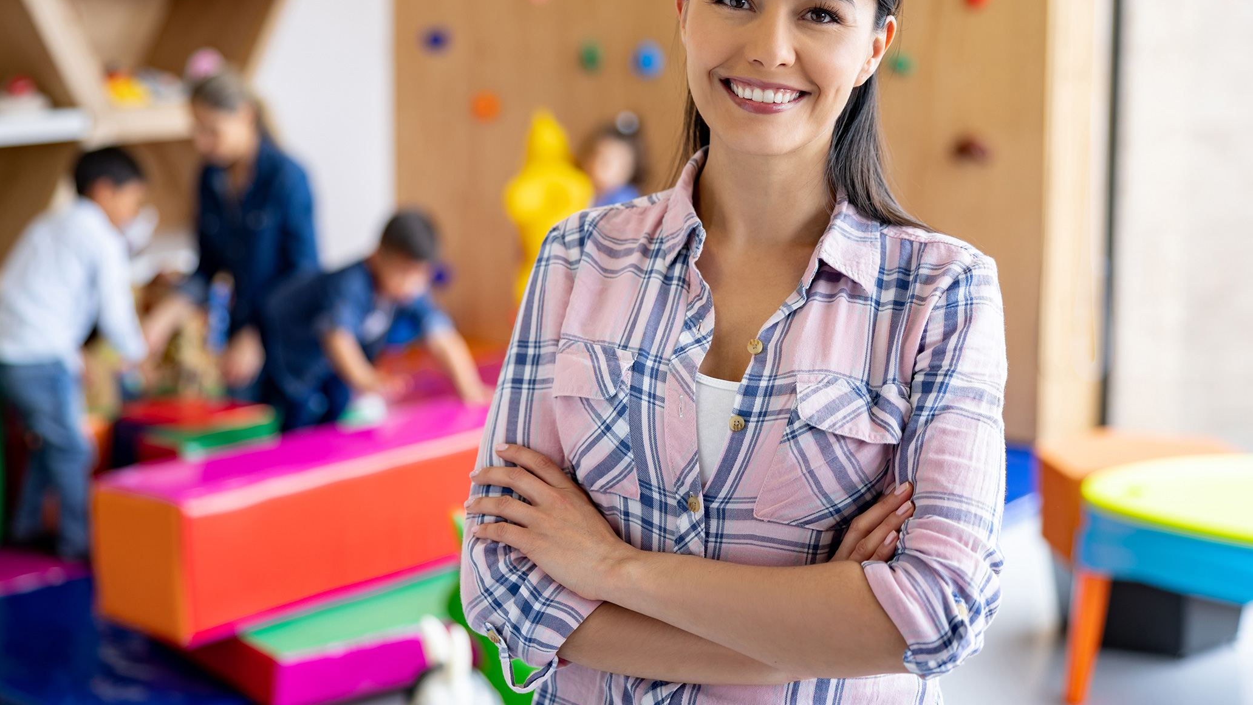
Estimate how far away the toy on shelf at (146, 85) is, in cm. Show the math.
Endpoints: (106, 89), (184, 85)
Actual size ≈ 25.6 cm
Size in pixels = sqrt((184 - 106)^2 + (89 - 85)^2) = 78 px
Focal length ≈ 1490 px
Depth = focal length * actual size / size in pixels = 1490 * 25.6 / 78 = 489.0 cm
